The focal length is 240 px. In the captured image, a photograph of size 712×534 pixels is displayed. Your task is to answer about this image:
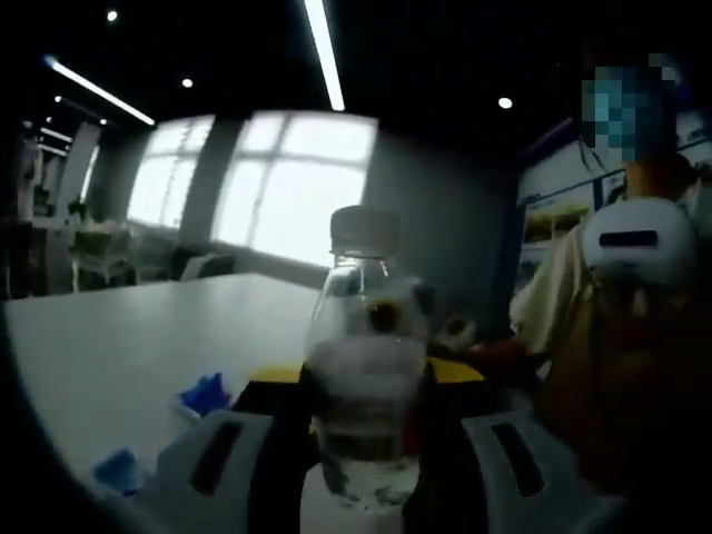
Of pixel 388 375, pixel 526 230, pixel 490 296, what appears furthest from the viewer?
pixel 490 296

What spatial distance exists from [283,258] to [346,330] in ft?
8.13

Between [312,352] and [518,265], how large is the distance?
2323 millimetres

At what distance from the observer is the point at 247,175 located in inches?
95.29

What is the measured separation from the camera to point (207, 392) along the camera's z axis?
0.33 meters

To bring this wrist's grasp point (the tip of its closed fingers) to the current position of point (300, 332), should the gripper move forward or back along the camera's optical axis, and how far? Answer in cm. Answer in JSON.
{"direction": "forward", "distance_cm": 79.6}

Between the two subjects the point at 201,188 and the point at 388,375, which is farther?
the point at 201,188

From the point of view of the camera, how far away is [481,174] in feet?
7.44

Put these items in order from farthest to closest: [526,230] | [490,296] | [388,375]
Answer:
[490,296] → [526,230] → [388,375]

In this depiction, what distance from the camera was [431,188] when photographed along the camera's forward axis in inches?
90.53

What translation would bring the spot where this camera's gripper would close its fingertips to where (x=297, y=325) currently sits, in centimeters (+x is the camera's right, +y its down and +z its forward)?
(-29.6, 23.5, 86.1)

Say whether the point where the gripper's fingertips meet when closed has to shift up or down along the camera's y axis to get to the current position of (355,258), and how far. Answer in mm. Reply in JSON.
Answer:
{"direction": "up", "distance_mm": 51}

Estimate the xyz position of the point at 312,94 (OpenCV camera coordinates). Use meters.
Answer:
(-0.663, -2.072, 2.357)

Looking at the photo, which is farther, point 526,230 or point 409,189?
point 409,189

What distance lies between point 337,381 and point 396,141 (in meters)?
2.62

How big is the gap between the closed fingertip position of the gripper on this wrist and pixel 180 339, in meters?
0.70

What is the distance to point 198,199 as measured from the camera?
239.4 centimetres

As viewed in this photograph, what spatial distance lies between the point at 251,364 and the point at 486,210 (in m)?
2.50

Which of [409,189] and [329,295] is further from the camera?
[409,189]

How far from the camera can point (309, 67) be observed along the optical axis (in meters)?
1.98

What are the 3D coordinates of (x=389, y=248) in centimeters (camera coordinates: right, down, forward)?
(0.9, -0.4, 8.8)

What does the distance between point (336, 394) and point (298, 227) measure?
96.70 inches

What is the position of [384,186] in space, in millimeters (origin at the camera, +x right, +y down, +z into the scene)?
(194, -755, 2323)

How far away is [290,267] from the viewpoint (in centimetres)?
240.1

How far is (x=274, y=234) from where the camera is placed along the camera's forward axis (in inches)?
95.10

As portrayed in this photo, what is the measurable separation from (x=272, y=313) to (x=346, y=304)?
1.10 meters

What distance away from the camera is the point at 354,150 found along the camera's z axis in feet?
7.72
